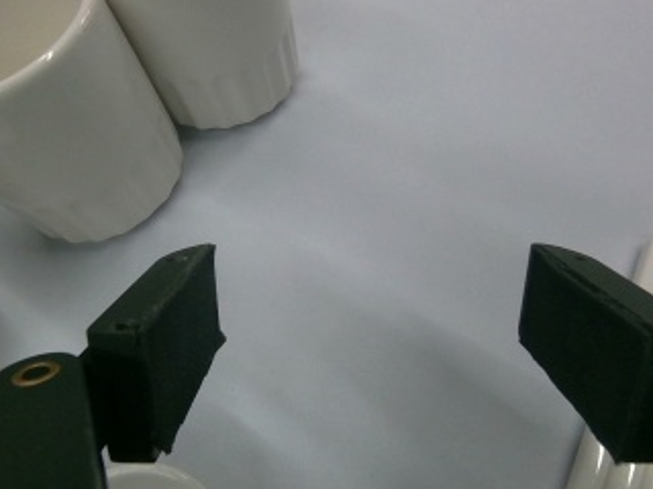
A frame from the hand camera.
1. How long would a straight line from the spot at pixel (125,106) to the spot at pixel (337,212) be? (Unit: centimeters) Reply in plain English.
Estimated: 7.3 cm.
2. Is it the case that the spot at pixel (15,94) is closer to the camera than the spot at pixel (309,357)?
yes
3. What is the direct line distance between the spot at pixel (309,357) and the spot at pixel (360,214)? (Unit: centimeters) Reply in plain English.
Somewhere around 5.2 cm.
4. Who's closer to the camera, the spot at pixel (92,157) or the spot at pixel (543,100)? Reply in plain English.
The spot at pixel (92,157) is the nearer one.
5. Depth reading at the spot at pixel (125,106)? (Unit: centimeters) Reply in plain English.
Its depth is about 12.8 cm.
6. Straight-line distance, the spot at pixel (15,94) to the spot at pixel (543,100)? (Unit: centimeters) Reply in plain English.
Just about 17.1 cm.
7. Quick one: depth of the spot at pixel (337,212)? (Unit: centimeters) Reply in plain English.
It's about 15.6 cm away.
